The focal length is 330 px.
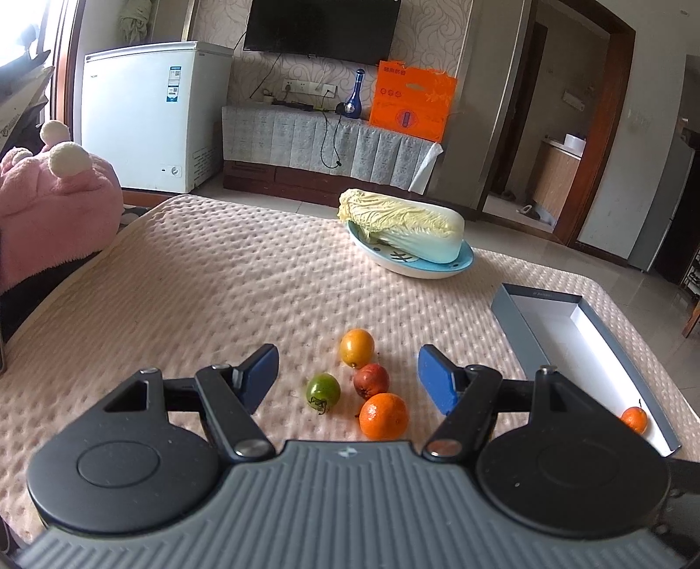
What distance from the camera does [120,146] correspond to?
4.643 ft

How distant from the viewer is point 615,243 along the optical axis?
2.248 m

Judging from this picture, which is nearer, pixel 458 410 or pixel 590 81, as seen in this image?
pixel 458 410

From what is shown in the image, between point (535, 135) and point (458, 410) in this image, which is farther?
point (535, 135)

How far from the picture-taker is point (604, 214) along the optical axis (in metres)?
2.115

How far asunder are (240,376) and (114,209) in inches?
14.93

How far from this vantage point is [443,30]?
5.201ft

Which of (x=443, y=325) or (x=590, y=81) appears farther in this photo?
(x=590, y=81)

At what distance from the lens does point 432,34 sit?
160.6 centimetres

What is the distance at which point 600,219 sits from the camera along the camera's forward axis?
2147 mm

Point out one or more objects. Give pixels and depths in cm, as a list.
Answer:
- red fruit (370, 381): 25.6 cm
- leafy cabbage (402, 223): 46.1 cm
- green tomato (323, 391): 24.2 cm
- blue plate (459, 267): 45.8 cm
- bumpy pink desk (197, 280): 35.3 cm
- big orange (383, 416): 22.0 cm

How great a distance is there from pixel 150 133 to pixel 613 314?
2005mm

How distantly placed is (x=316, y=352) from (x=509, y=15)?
7.775ft

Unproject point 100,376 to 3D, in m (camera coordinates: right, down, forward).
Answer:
(-0.214, 0.088, 0.212)

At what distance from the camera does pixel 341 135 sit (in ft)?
5.286

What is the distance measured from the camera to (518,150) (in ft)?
9.877

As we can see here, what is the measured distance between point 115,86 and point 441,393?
202.6cm

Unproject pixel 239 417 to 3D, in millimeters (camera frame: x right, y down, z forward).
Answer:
(-26, 34, 70)
